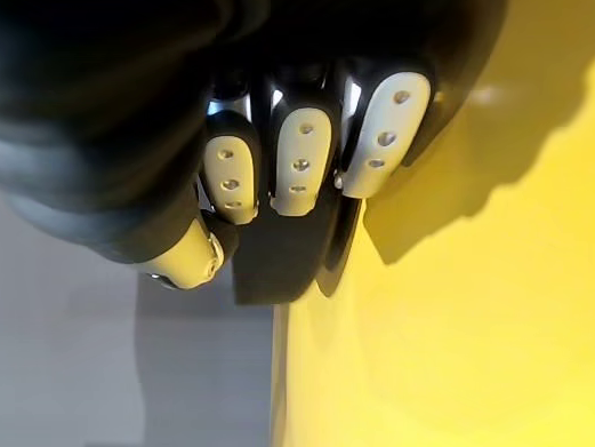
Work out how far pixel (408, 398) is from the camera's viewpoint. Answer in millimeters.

114 mm

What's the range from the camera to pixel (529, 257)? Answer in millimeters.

72 mm

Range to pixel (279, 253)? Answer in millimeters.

154 mm

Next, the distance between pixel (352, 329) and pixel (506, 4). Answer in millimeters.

135 mm

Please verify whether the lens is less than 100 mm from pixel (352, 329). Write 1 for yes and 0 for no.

0

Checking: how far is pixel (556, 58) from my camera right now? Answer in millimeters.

68 mm

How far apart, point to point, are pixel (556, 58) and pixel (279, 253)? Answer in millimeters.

111 mm

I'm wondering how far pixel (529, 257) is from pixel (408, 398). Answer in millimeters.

66 mm

